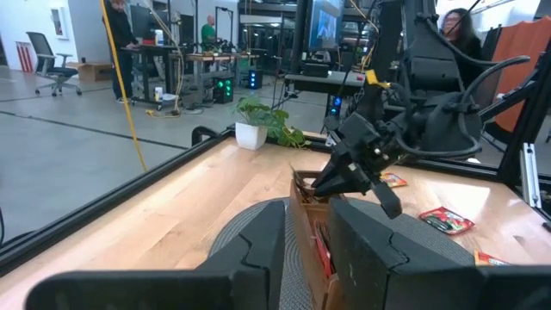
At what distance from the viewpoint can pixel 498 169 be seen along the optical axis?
0.69 m

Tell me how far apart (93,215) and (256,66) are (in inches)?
175.66

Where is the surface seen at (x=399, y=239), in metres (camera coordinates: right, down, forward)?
(0.030, 0.020, 0.069)

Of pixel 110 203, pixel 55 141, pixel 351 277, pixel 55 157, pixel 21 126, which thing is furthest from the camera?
pixel 21 126

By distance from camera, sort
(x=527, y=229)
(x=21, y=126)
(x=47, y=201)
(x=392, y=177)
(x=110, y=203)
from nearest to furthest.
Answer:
1. (x=110, y=203)
2. (x=527, y=229)
3. (x=392, y=177)
4. (x=47, y=201)
5. (x=21, y=126)

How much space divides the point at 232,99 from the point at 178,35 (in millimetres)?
1304

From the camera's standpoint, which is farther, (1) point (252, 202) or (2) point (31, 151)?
(2) point (31, 151)

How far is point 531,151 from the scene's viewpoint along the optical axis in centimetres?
61.9

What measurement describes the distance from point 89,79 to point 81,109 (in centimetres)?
138.2

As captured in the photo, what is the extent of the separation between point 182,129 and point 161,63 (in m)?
1.42

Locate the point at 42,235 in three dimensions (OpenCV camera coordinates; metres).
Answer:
(-0.298, 0.098, 0.349)

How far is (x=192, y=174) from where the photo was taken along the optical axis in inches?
22.64

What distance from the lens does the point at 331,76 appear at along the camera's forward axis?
1.30 meters

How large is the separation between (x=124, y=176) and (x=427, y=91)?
2415mm

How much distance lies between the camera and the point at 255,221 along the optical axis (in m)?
0.08

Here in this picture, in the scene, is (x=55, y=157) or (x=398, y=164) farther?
(x=55, y=157)

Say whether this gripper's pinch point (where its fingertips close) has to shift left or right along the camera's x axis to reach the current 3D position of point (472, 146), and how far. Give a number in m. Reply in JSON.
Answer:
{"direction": "right", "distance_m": 0.199}

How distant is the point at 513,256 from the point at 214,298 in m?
0.54

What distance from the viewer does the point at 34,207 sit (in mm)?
1783

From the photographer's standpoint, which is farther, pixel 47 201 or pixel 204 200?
pixel 47 201

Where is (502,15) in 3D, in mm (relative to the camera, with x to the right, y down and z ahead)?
(2907, -1852, 3576)

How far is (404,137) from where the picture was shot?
356 millimetres

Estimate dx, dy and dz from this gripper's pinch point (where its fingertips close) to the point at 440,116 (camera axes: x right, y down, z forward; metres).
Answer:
(0.171, -0.065, 0.198)

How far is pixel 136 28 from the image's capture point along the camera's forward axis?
357.2cm

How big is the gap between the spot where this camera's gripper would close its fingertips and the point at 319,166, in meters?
0.57

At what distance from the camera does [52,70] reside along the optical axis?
14.515 ft

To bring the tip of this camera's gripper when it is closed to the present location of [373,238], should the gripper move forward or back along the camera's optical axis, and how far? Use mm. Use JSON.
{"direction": "back", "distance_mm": 40}
